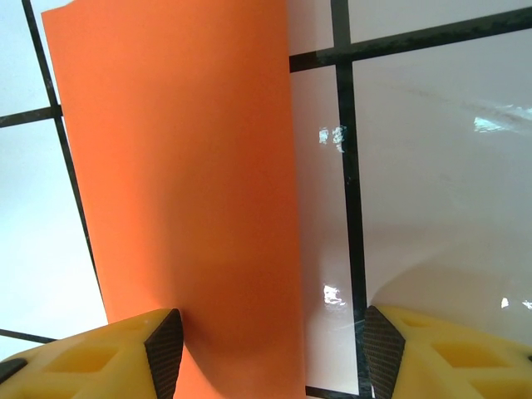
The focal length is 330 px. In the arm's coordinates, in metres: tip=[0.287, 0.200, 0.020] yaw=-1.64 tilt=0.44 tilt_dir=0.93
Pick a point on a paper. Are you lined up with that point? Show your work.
Paper: pixel (184, 191)
Where the gripper would land: (280, 312)
Offset right in the image ~ -0.030 m
Offset up in the image ~ 0.037 m
Image right, in the arm's axes = (cos(yaw), sin(yaw)) = (cos(-1.64), sin(-1.64)) = (-0.069, -0.998)
Image up, in the arm's axes = (-sin(yaw), cos(yaw)) = (0.998, -0.069)
Move = offset right * image right + offset up * image up = -0.030 * (-0.069, -0.998) + 0.037 * (0.998, -0.069) = (0.039, 0.027) m
Goal = tip + move = (0.287, 0.200) + (0.039, 0.027) = (0.326, 0.227) m
Distance to move = sqrt(0.039**2 + 0.027**2) = 0.047 m
Lined up (within 0.02 m)? 0.047 >= 0.02, so no
